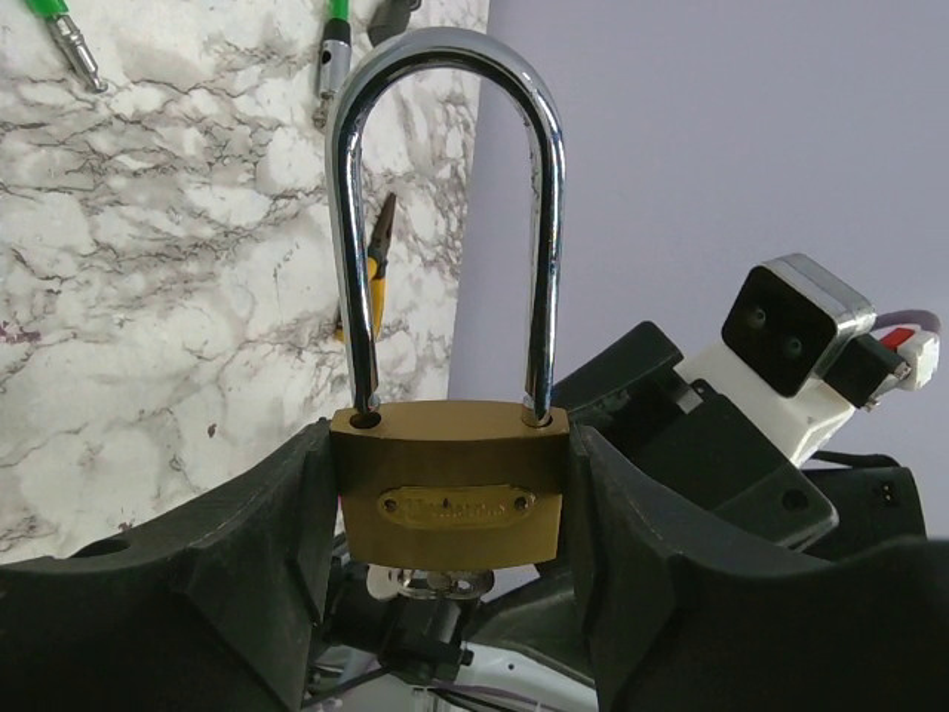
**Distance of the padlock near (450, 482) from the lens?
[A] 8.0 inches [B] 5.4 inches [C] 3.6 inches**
[B]

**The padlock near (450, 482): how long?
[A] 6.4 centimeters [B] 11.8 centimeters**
[B]

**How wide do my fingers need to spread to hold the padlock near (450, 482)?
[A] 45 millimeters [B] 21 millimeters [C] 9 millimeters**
[A]

